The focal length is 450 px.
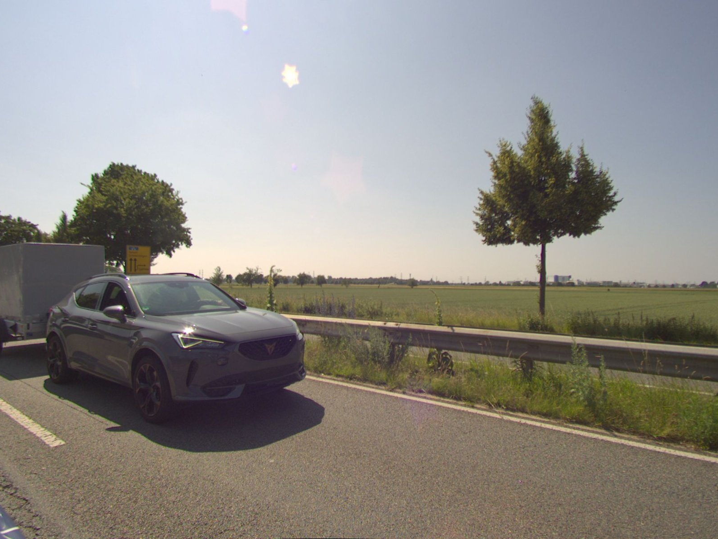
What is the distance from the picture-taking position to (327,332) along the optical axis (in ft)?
24.0

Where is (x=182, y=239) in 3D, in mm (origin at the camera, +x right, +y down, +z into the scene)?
(-15755, -2585, 38910)

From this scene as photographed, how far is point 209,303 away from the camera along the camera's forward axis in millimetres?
6374

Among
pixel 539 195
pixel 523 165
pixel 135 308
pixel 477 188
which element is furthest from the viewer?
pixel 477 188

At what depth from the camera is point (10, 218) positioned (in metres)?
68.4

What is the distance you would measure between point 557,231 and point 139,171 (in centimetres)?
4003

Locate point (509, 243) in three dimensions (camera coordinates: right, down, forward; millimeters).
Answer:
(6721, -1117, 20643)

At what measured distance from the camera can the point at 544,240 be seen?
18.9 meters

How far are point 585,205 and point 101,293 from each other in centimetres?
1781

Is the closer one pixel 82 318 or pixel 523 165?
pixel 82 318

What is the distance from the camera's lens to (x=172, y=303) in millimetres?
6370

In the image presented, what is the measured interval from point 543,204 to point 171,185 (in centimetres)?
3717

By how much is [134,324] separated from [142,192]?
122 feet

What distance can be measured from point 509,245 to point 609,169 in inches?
188

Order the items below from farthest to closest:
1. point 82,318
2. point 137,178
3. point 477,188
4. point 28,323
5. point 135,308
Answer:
point 137,178 → point 477,188 → point 28,323 → point 82,318 → point 135,308

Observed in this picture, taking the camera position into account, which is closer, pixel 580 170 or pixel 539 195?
pixel 539 195

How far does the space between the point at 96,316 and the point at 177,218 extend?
37.6 meters

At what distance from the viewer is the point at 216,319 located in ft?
15.5

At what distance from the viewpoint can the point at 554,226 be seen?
19125 millimetres

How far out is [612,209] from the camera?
18.1 meters

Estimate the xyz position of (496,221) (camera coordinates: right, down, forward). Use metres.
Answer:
(6.33, -2.14, 21.25)

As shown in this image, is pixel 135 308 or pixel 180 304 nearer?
pixel 135 308

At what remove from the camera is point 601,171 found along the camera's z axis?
18857mm
